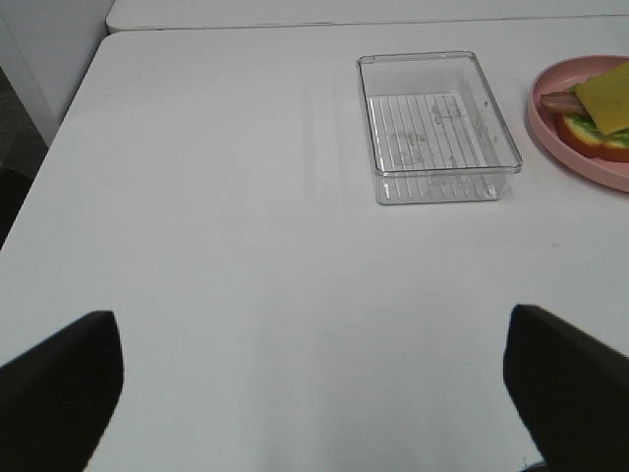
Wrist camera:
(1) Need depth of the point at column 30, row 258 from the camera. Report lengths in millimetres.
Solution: 436 millimetres.
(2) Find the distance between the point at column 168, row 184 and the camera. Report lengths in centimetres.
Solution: 49.2 centimetres.
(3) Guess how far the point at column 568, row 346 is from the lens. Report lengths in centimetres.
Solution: 9.6 centimetres.
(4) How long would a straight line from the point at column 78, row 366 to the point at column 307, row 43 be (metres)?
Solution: 0.617 metres.
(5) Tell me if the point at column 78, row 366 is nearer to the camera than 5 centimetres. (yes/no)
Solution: No.
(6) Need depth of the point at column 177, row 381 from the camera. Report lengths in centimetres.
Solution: 36.2 centimetres.
